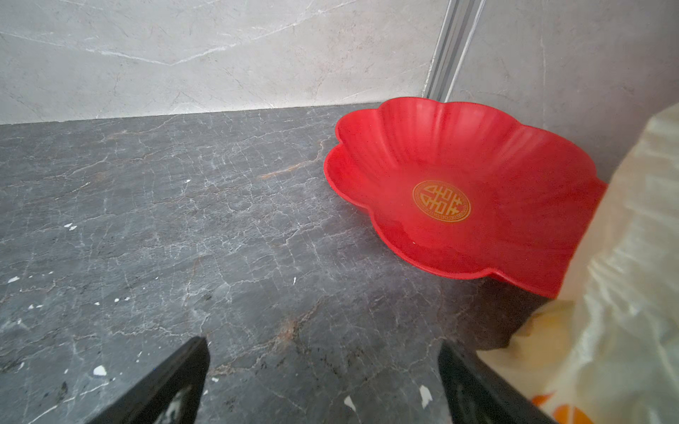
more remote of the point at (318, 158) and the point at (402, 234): The point at (318, 158).
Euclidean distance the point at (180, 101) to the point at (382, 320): 43.2 centimeters.
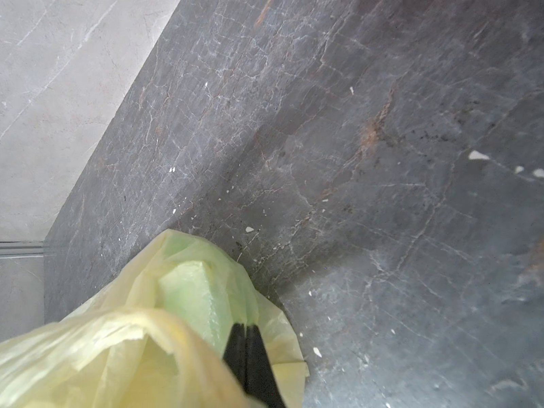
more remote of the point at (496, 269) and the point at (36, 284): The point at (36, 284).
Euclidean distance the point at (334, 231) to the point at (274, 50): 16.9 centimeters.
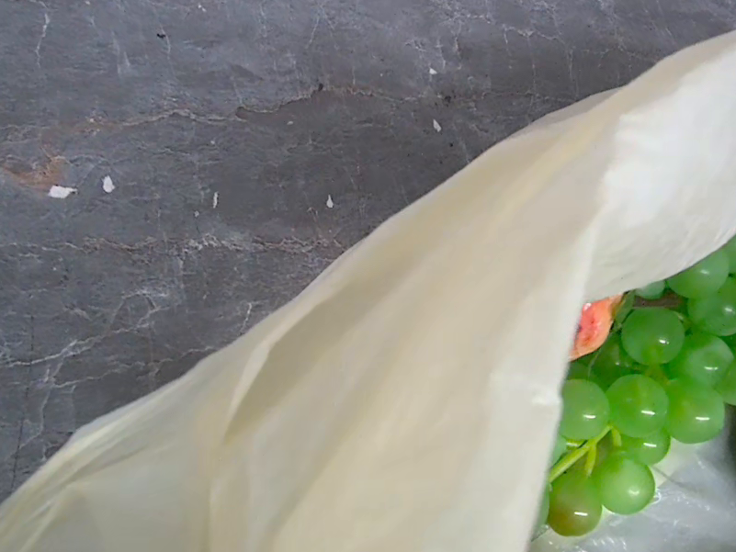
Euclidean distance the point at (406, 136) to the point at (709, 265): 11.4 centimeters.
